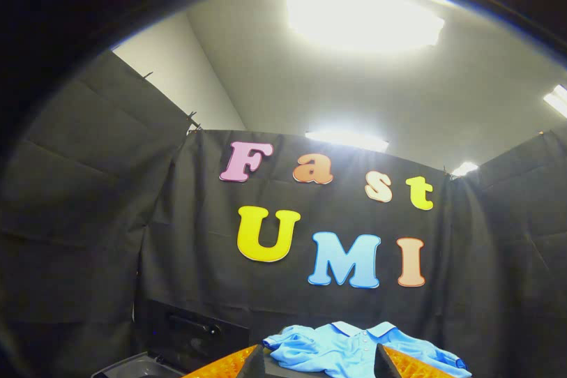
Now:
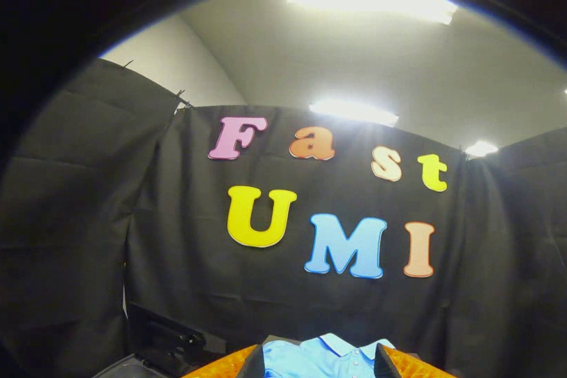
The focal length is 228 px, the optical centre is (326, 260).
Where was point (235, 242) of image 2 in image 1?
[244, 257]
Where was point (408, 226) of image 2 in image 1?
[399, 241]
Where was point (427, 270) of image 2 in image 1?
[419, 280]
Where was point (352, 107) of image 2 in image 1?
[345, 135]
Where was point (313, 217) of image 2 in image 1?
[315, 235]
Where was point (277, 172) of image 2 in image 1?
[282, 194]
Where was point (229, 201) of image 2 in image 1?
[239, 220]
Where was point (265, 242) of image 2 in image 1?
[272, 257]
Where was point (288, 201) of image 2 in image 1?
[292, 221]
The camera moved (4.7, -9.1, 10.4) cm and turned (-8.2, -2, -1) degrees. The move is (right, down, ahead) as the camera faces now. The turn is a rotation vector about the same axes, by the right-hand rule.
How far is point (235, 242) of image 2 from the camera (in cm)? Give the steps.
Same point in image 1: (244, 257)
Lens distortion: too large to triangulate
Depth ≈ 99.3 cm
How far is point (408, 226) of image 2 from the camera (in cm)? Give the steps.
Same point in image 1: (399, 241)
Lens distortion: too large to triangulate
Depth ≈ 107.0 cm
